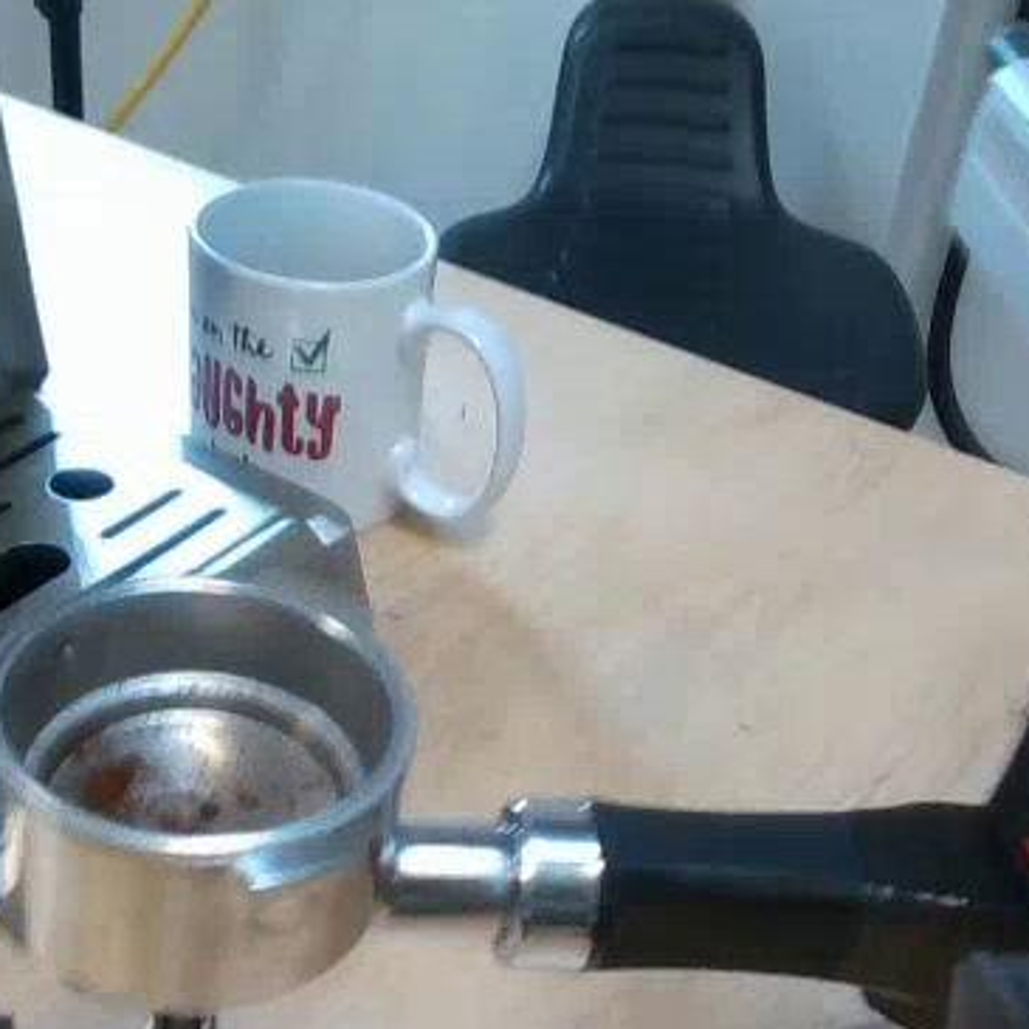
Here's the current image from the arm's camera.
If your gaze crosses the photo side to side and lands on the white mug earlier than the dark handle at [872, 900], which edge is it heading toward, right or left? Right
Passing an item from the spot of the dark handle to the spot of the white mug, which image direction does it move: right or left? Left
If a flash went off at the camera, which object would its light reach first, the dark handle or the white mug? The dark handle
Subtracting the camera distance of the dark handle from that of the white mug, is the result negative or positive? Positive
